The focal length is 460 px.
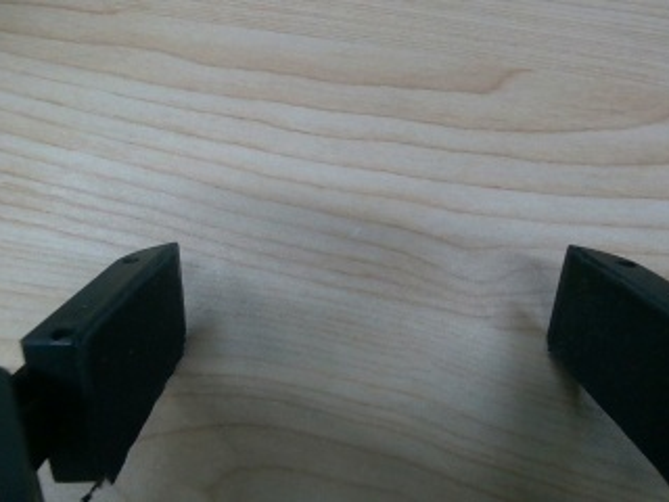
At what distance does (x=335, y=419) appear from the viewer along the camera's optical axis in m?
0.09

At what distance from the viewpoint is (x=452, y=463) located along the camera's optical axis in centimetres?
9.1

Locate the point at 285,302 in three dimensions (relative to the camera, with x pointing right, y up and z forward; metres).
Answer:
(-0.011, -0.012, 0.106)

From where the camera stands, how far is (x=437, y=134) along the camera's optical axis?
0.13 m

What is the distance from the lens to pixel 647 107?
0.14 meters

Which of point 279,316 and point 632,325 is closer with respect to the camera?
point 632,325

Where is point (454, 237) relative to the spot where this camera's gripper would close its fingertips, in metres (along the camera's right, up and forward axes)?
(0.024, 0.010, 0.002)

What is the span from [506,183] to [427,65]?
47 mm

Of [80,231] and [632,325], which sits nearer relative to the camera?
[632,325]

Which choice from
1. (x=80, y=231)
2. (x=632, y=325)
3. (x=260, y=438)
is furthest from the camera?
(x=80, y=231)

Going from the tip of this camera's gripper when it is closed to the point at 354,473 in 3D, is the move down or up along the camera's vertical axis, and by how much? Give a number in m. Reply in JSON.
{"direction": "down", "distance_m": 0.038}

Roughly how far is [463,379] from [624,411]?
3.1cm

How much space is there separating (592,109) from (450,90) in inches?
1.64

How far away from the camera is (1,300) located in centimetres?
10.4

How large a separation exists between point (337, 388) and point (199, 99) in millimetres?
92

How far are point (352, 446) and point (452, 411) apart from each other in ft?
0.07

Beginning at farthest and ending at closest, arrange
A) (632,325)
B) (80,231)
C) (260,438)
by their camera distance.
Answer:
(80,231), (260,438), (632,325)

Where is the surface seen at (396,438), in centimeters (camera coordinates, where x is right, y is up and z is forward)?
(1.3, -3.8, 9.3)

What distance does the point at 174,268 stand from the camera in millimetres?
85

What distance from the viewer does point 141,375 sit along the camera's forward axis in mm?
72

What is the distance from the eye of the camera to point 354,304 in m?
0.11

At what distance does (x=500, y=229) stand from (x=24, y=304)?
117 millimetres

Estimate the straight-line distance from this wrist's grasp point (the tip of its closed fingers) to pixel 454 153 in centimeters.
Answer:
4.5

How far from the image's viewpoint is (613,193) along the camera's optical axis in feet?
0.40

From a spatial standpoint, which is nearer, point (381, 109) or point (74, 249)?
point (74, 249)

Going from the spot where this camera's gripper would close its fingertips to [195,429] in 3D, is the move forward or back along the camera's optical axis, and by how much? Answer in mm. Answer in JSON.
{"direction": "back", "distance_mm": 20}

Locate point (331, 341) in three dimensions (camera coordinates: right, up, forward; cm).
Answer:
(-0.1, -2.0, 10.2)
